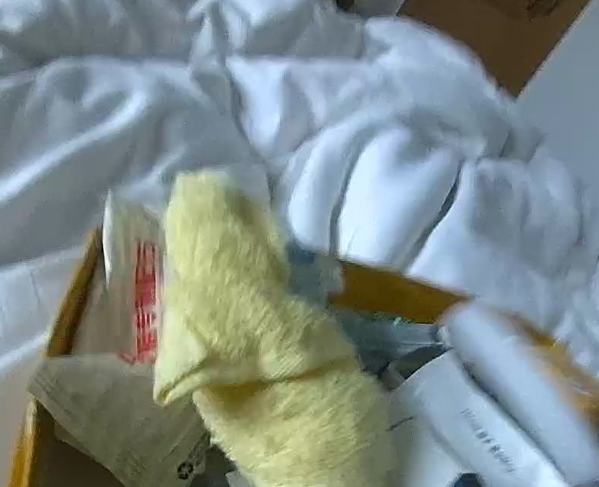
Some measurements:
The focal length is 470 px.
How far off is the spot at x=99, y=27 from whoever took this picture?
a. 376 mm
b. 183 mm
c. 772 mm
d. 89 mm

a

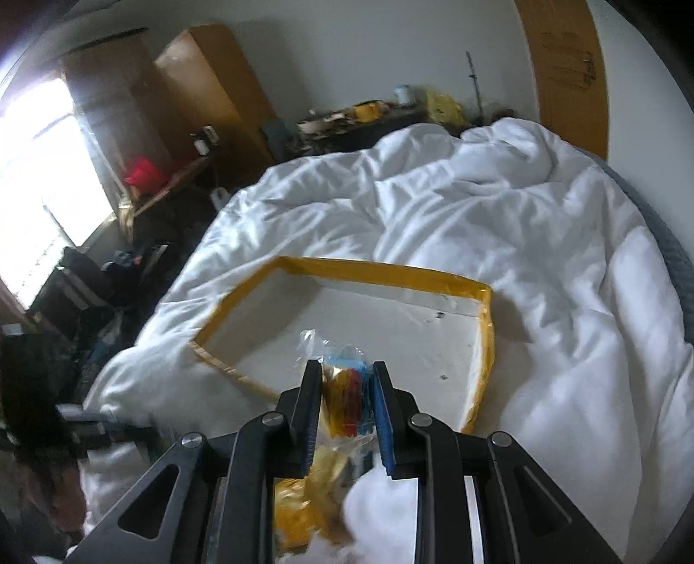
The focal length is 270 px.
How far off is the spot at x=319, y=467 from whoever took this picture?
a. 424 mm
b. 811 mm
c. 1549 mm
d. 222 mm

d

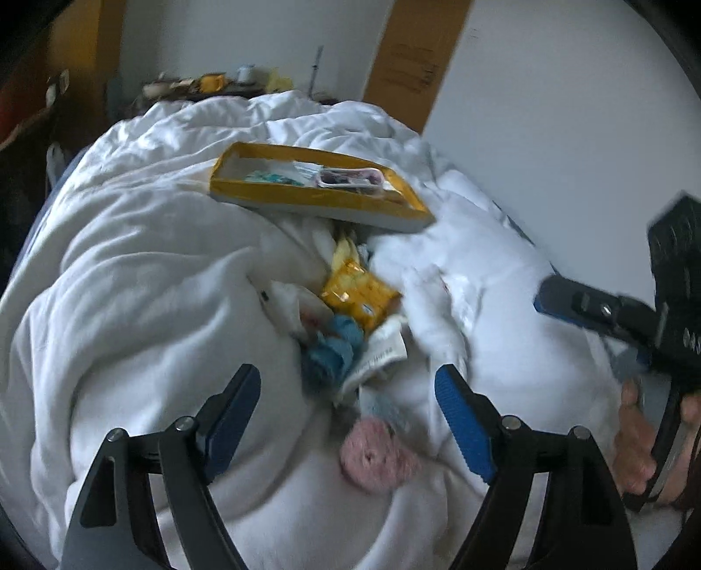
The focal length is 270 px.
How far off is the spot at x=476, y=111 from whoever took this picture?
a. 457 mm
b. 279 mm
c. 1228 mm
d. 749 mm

c

